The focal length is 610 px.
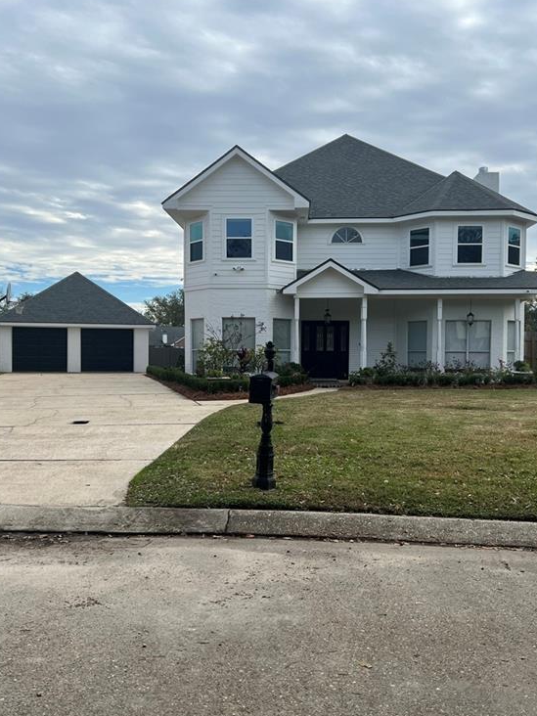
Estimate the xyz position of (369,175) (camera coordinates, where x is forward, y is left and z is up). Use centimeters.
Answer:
(2489, -413, 749)

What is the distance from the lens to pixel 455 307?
21421 millimetres

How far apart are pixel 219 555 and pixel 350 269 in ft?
61.2

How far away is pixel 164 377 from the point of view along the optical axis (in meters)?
22.2

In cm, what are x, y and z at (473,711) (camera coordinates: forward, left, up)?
(283, -96, -166)

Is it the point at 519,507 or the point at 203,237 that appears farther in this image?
the point at 203,237

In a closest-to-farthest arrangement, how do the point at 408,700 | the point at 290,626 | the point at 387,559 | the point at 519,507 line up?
1. the point at 408,700
2. the point at 290,626
3. the point at 387,559
4. the point at 519,507

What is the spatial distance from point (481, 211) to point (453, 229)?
1096mm

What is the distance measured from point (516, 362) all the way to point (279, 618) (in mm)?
18493

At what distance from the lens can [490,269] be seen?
21444 millimetres

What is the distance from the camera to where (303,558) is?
4.75 meters

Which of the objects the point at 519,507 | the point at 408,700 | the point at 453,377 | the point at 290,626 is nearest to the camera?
the point at 408,700

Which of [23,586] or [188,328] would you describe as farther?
[188,328]

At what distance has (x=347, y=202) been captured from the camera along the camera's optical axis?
22947 mm

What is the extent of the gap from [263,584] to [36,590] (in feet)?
5.07

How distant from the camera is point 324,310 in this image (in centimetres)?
2238

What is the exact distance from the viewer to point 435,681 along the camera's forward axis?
3065 mm

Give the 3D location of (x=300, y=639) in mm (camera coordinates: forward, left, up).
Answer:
(3459, -185, -1613)

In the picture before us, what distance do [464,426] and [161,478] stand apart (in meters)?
5.47

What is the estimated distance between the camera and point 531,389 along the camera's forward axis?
17787 mm

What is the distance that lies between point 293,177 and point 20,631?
23164 millimetres

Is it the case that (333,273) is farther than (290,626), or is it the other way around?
(333,273)

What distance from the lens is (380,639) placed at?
11.4ft
